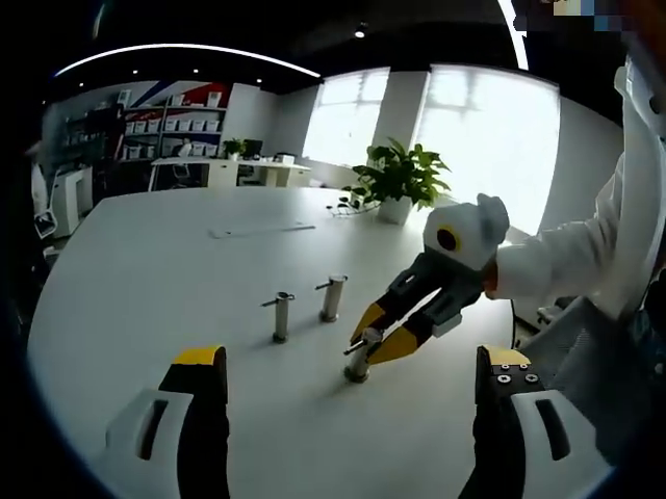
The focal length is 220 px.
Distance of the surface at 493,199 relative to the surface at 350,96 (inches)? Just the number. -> 160.3
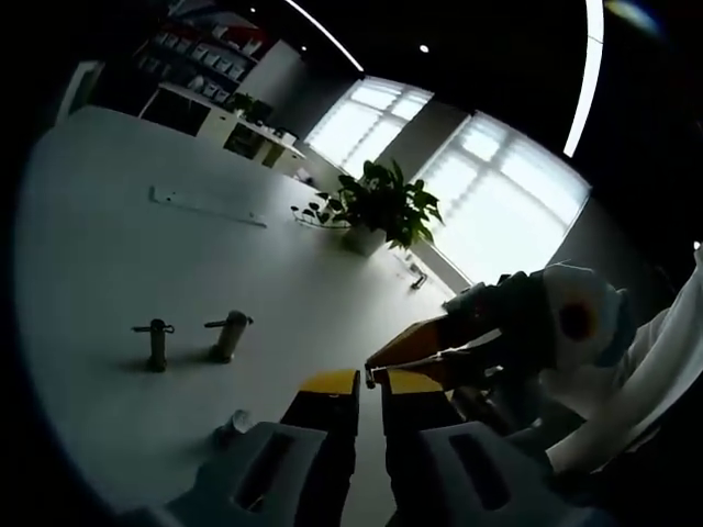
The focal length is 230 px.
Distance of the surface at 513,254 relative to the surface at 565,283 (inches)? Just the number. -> 92.7
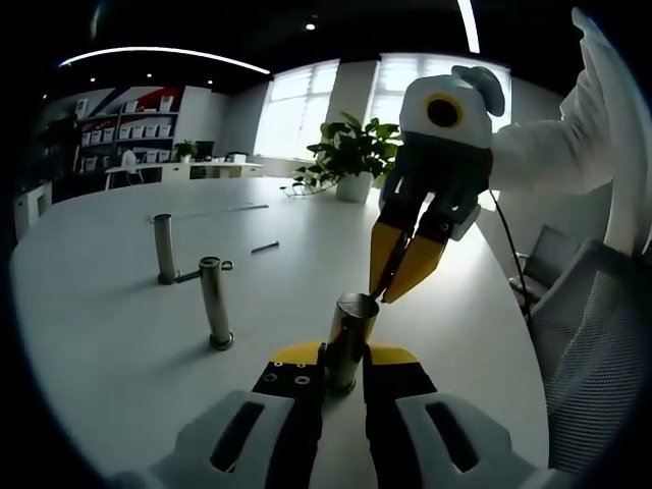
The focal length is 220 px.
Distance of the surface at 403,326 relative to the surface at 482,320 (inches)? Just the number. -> 4.6
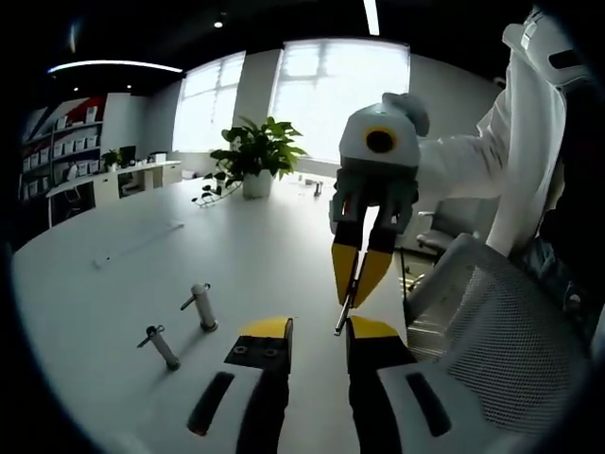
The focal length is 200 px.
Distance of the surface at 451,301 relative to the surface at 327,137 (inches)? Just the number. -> 94.6
